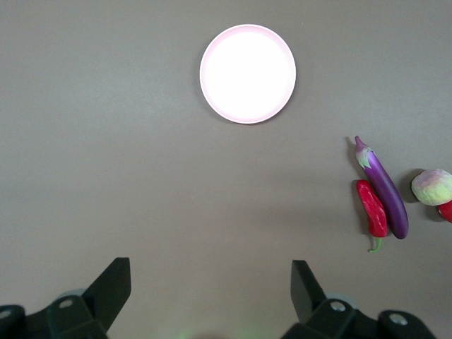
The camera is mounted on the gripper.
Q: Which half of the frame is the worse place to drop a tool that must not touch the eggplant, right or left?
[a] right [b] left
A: a
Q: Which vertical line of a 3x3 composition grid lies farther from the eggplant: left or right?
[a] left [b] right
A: a
